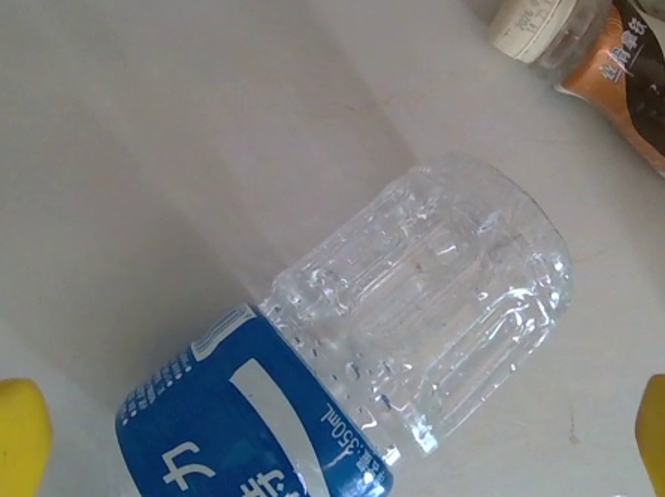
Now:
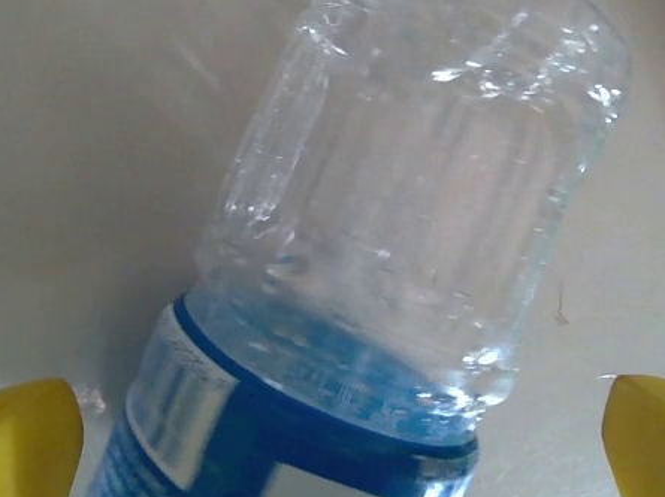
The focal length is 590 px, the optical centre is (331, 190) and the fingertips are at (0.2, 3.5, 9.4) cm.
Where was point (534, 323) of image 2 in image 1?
[549, 439]
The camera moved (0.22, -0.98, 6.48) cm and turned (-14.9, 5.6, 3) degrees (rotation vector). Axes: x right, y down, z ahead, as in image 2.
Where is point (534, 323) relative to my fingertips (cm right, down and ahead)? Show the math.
In image 1: (549, 439)
Lens distortion: small
Corrected for the turn = (549, 439) rotated by (14.9, -5.6, -3) degrees = (481, 259)
Shift in y = 259 − 323 = -64 px
Pixels from centre = 259 − 190 = 69 px
Depth = (focal length × move down − pixels from centre × move ahead) / shift = (590 × (-0.98) − 69 × 6.48) / (-64) = (-578.2 − 447.12) / (-64) = -1025.32 / (-64) = 16.0 cm
Right of the camera = (x − centre x) × depth / focal length = (534 − 331) × 16.0 / 590 = 5.5 cm
Down from the camera = (y − centre y) × depth / focal length = (323 − 190) × 16.0 / 590 = 3.6 cm
From the fingertips = (right, down, depth) − fingertips = (5.5, 3.6, 16.0) − (0.2, 3.5, 9.4) = (5.3, 0.1, 6.6) cm
Would closing now pinch that exact spot? no
